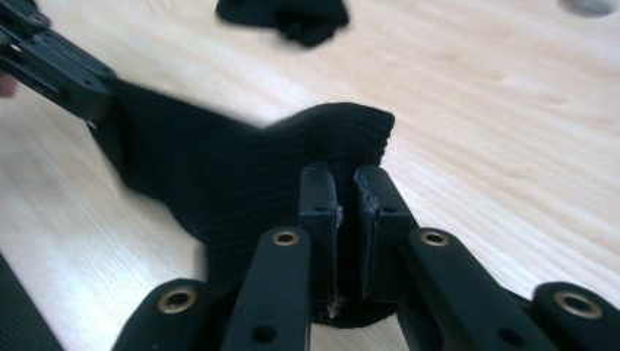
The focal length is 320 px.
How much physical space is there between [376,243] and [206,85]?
251 mm

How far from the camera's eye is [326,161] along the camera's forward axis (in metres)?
0.103

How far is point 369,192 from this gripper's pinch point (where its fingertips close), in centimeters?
2.9

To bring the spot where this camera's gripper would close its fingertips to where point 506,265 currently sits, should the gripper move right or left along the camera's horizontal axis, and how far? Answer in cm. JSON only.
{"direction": "right", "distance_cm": 10.8}

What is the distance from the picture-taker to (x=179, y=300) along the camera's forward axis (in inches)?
2.30

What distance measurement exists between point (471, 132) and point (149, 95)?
0.726ft

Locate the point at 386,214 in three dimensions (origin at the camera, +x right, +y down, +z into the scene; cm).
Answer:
(1.8, 0.9, 7.4)

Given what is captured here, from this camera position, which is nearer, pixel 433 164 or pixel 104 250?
pixel 104 250

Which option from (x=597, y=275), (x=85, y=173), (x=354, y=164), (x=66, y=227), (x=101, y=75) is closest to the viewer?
(x=354, y=164)

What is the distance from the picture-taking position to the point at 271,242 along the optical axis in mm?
68

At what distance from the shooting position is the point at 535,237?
19.6 cm

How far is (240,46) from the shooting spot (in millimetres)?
313

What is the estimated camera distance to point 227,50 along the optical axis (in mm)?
310

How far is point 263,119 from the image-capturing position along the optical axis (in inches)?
10.14

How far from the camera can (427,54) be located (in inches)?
11.73

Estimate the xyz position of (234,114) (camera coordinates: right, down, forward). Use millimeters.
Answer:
(-61, -50, 261)

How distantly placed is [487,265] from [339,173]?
0.467ft

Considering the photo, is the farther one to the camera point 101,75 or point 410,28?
point 410,28

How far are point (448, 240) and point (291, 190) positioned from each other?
0.151ft

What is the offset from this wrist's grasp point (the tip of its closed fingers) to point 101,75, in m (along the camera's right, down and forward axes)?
(-0.111, -0.056, 0.042)

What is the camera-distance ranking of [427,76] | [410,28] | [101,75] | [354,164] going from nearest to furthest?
[354,164] < [101,75] < [427,76] < [410,28]

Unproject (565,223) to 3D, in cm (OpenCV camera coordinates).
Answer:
(16.3, 3.1, 20.1)

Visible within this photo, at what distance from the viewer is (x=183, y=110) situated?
5.45 inches

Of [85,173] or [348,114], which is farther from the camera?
[85,173]

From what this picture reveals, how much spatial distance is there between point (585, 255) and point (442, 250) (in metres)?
0.187

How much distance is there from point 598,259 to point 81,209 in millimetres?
330

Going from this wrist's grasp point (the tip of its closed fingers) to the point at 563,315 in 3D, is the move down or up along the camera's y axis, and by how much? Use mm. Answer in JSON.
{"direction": "down", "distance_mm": 17}
